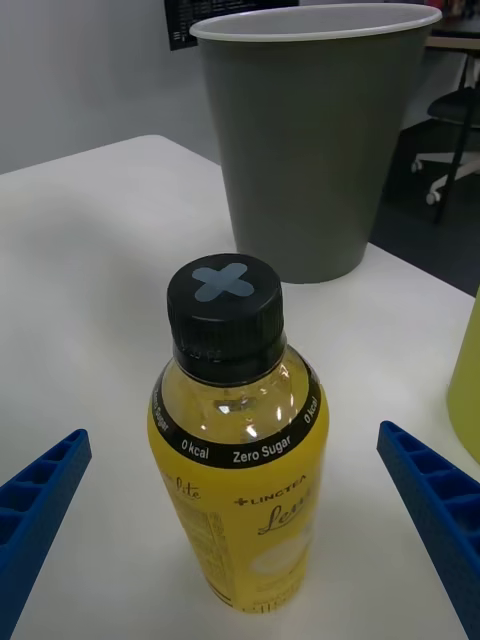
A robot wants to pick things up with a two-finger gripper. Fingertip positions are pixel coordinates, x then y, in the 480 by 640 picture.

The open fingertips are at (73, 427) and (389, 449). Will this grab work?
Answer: No

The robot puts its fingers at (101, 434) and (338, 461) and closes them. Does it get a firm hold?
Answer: No

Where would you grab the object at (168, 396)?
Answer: [[91, 383], [375, 386]]

